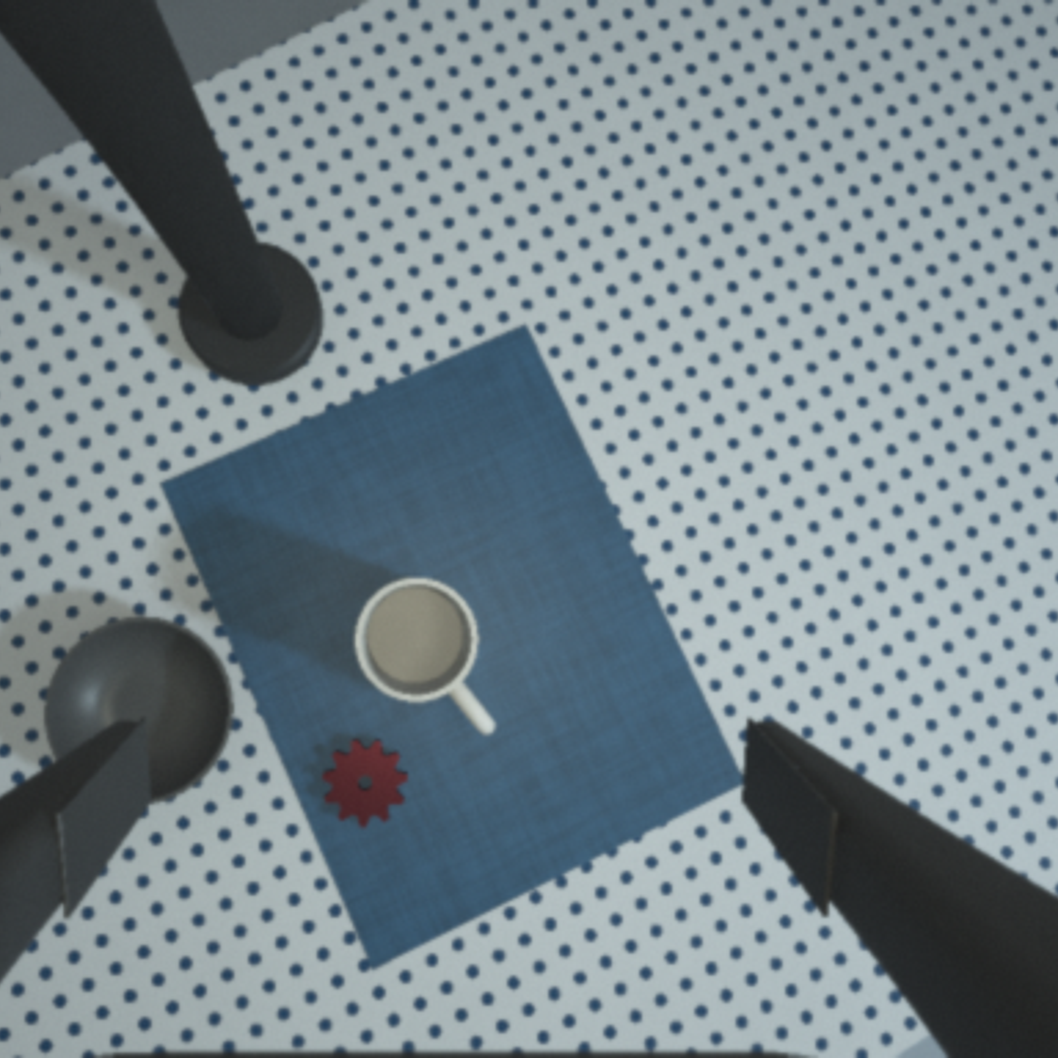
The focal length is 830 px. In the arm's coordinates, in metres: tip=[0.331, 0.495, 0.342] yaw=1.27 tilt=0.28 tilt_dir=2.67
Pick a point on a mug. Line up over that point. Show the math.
Mug: pixel (420, 646)
Spot straight below the gripper: (417, 653)
Gap right in the picture ≈ 0.002 m
Gap up in the picture ≈ 0.005 m
Picture right, in the arm's axes = (cos(yaw), sin(yaw)) = (cos(1.27), sin(1.27)) = (0.296, 0.955)
Picture up, in the arm's axes = (-sin(yaw), cos(yaw)) = (-0.955, 0.296)
Move = gap right × picture right + gap up × picture up = 0.002 × (0.296, 0.955) + 0.005 × (-0.955, 0.296) = (-0.004, 0.003) m
New position = tip + move = (0.331, 0.495) + (-0.004, 0.003) = (0.327, 0.498) m
Length of the move = √((-0.004)² + 0.003²) = 0.005 m
Lined up to begin with (within 0.02 m)? 0.005 < 0.02, so yes
